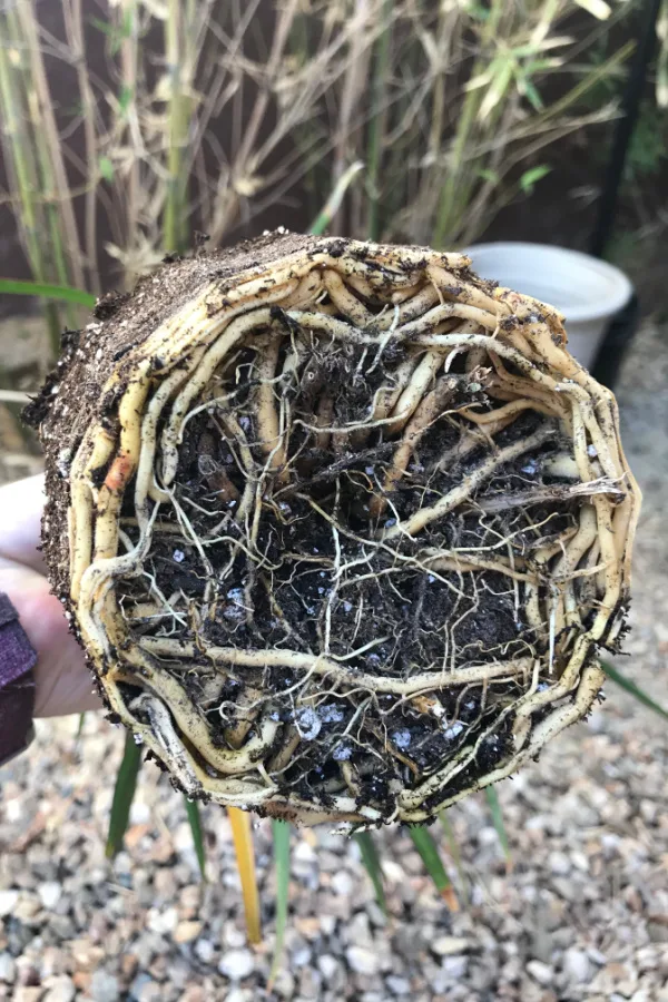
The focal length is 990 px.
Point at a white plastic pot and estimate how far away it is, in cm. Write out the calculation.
Location: (560, 286)
Endpoints: (475, 244), (614, 315)
Apparent size = sqrt((614 - 475)**2 + (315 - 244)**2) = 156 px
True size ~ 19.0 cm
Depth = focal length * true size / apparent size = 990 * 19.0 / 156 = 120.6 cm
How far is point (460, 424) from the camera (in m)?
0.484
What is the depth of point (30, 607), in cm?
60.0
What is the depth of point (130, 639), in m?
0.449
